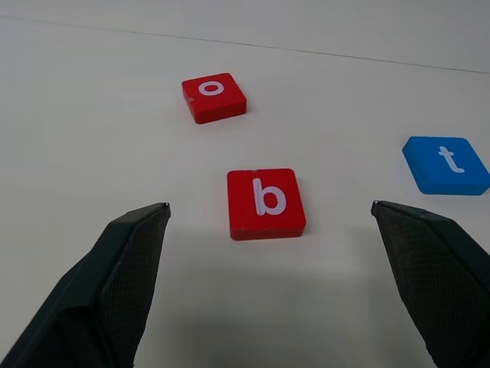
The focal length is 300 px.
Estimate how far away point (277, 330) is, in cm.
10.1
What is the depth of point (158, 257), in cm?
9.0
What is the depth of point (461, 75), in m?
0.211
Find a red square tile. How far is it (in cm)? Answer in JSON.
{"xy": [264, 199], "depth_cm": 12.6}
